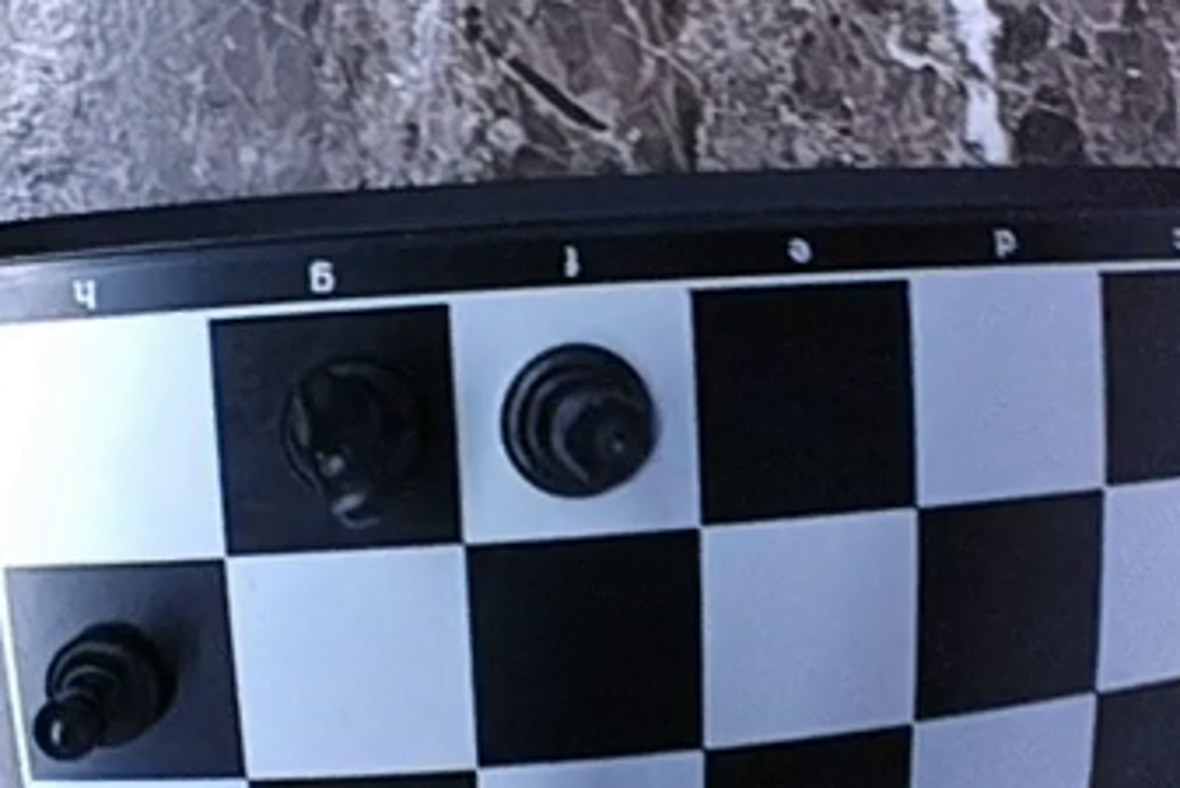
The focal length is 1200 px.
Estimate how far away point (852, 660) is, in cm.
15.7
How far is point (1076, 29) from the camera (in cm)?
16.9
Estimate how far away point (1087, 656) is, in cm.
15.8
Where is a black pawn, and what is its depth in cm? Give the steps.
Position in the image: (575, 408)
Endpoints: (502, 420), (653, 420)
Span in pixels = 653 - 502 = 151 px
Actual span ≈ 1.9 cm
Distance from the camera = focal length · actual span / span in pixels = 1200 · 1.9 / 151 = 15.1 cm
